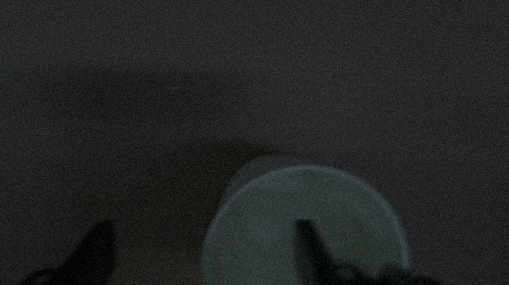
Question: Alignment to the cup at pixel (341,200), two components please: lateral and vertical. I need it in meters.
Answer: Right 0.074 meters, then up 0.004 meters.

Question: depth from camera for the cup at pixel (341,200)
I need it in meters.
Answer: Roughly 0.187 meters.

